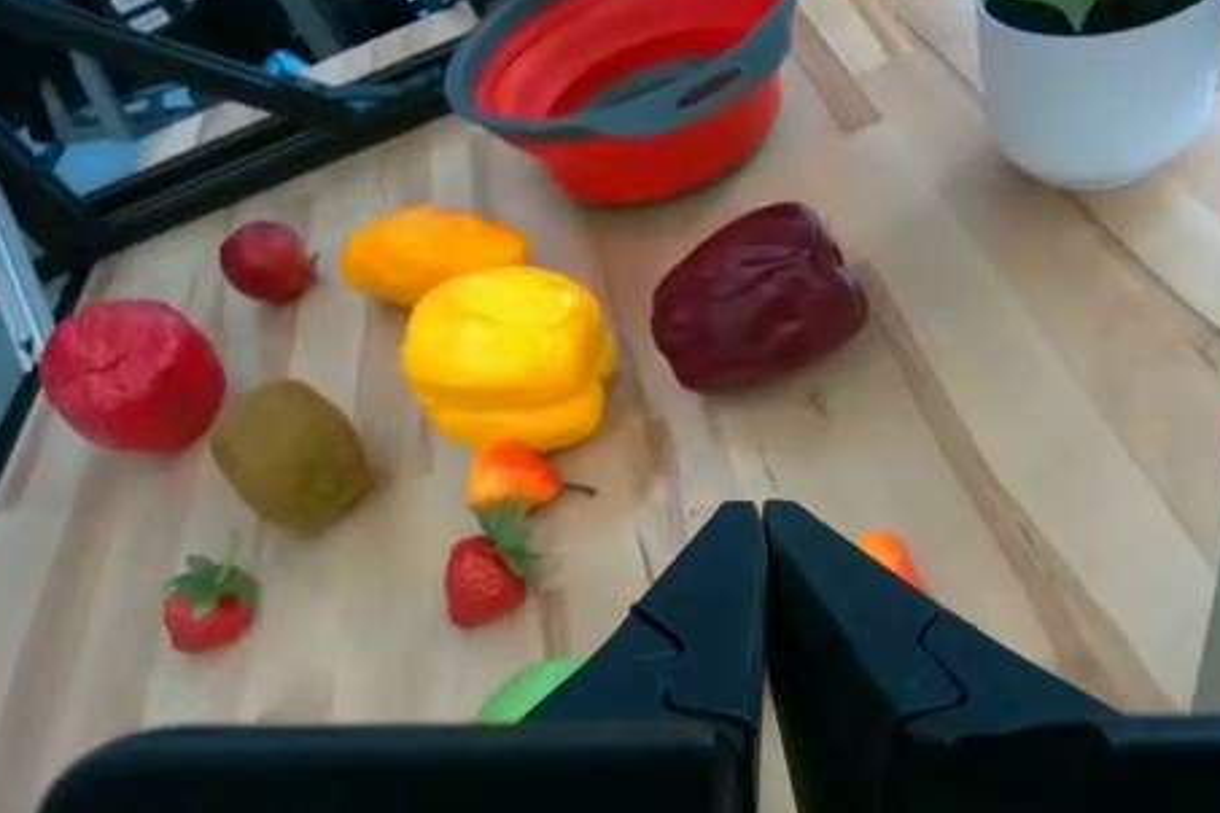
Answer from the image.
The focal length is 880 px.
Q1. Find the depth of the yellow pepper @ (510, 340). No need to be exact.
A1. Estimated at 347 millimeters.

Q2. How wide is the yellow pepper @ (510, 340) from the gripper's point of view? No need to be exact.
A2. 86 millimeters or so.

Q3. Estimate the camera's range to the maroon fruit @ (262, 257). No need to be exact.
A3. The maroon fruit @ (262, 257) sits about 503 millimeters away.

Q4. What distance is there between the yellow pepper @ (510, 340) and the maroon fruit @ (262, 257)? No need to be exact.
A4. About 243 millimeters apart.

